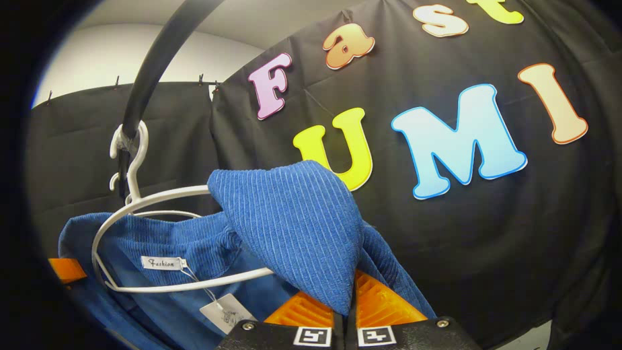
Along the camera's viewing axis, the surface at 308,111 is 88.3cm out.
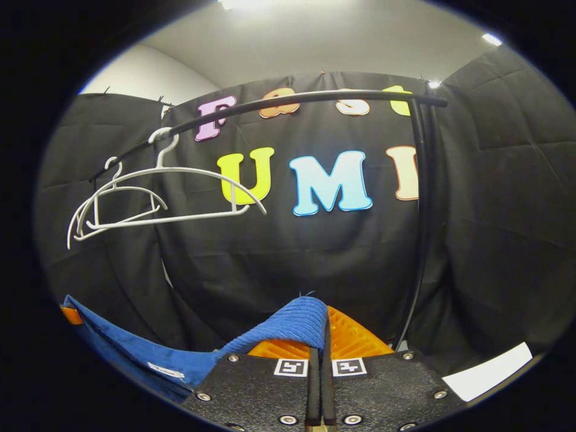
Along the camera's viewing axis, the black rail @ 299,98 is 21.1cm out.
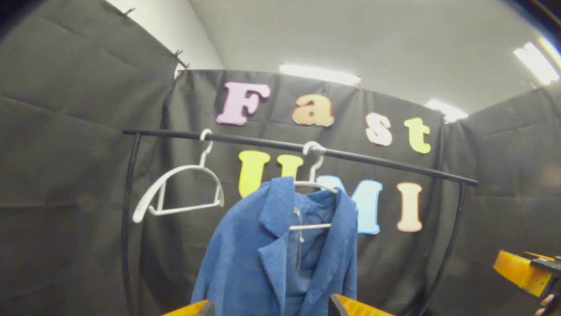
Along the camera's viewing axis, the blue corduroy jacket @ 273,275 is 29.8cm out.
